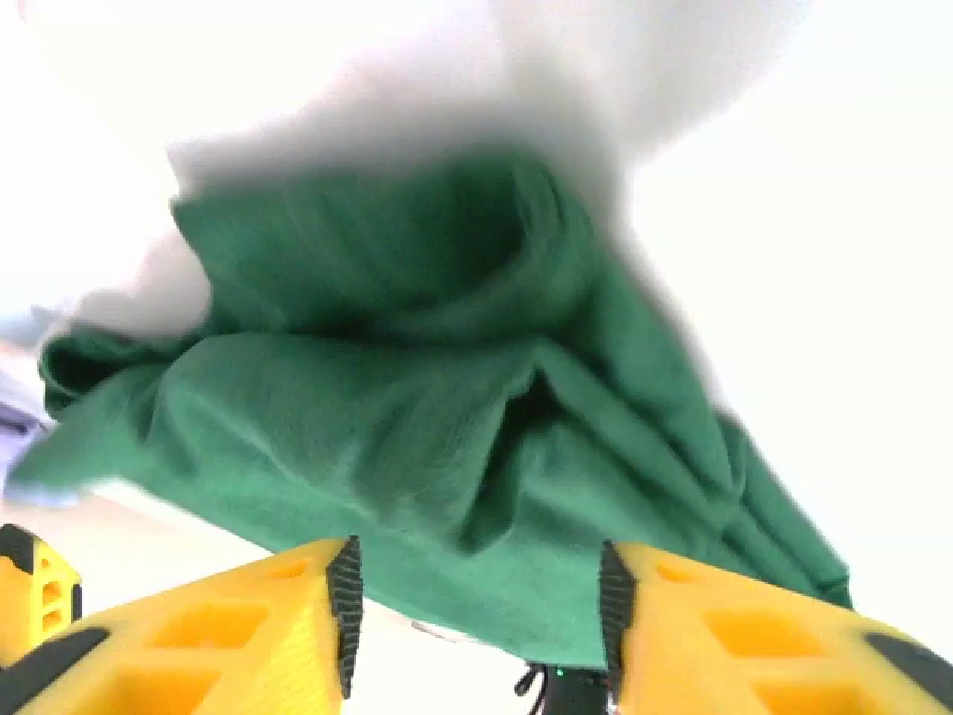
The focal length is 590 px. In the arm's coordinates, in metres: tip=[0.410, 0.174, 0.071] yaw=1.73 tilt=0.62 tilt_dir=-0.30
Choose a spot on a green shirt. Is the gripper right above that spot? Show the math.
Green shirt: pixel (402, 388)
Where the gripper would land: (530, 410)
Error right in the image ~ -0.024 m
Error up in the image ~ 0.001 m
Image right, in the arm's axes = (cos(yaw), sin(yaw)) = (cos(1.73), sin(1.73)) = (-0.159, 0.987)
Image up, in the arm's axes = (-sin(yaw), cos(yaw)) = (-0.987, -0.159)
Move = error right * image right + error up * image up = -0.024 * (-0.159, 0.987) + 0.001 * (-0.987, -0.159) = (0.003, -0.024) m
Target = tip + move = (0.410, 0.174) + (0.003, -0.024) = (0.413, 0.150) m
Distance to move = sqrt(0.003**2 + (-0.024)**2) = 0.024 m
Lined up (within 0.02 m)? 0.024 >= 0.02, so no
